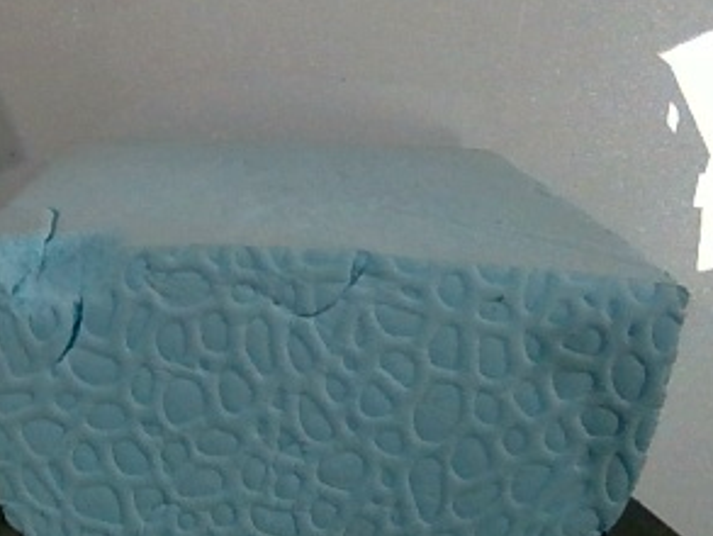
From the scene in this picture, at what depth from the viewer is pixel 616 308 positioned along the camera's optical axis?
7.9cm

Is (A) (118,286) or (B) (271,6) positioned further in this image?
(B) (271,6)

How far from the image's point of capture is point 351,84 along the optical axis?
0.477 feet

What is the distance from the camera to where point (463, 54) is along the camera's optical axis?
0.14m

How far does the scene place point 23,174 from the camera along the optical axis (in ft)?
0.48

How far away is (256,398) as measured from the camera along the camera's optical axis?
7.8cm

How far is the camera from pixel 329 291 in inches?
3.00

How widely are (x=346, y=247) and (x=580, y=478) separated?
2.8cm

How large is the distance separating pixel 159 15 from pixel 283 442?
8.4 cm

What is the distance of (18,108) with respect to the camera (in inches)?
5.69

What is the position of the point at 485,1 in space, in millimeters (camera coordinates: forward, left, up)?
(143, -18, 38)

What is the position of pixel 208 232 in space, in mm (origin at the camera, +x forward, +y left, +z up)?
(77, 12, 3)

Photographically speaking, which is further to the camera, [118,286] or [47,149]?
[47,149]

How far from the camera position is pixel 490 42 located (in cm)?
14.5

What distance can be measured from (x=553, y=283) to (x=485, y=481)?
0.02 metres

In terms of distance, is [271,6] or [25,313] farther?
[271,6]

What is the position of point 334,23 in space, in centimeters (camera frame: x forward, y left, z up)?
(14.3, 0.3, 3.6)

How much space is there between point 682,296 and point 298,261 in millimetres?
30

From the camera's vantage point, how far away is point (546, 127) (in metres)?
0.15
